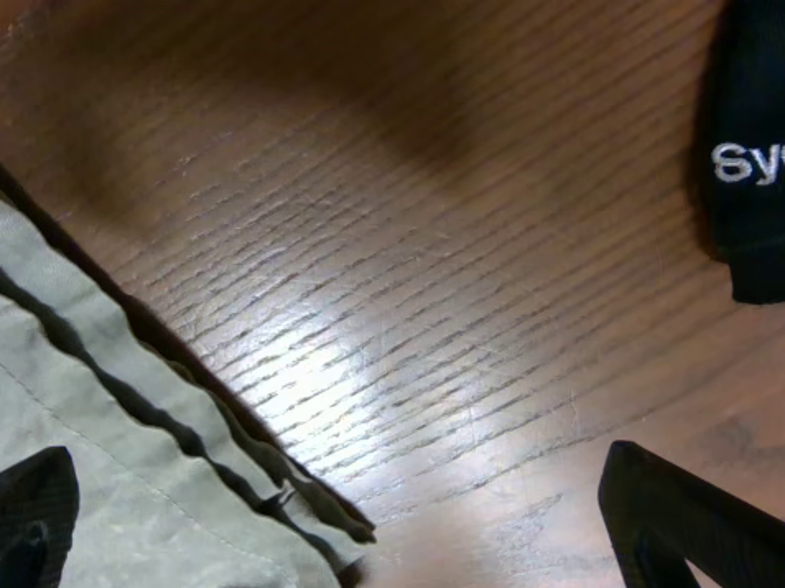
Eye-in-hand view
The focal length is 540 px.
How far do I need to slide sideways to line up with the cloth at (784, 130)? Round it.
right by 10 centimetres
What advance is still needed to bring the fingertips level with the cloth at (784, 130)? Round it.
6 centimetres
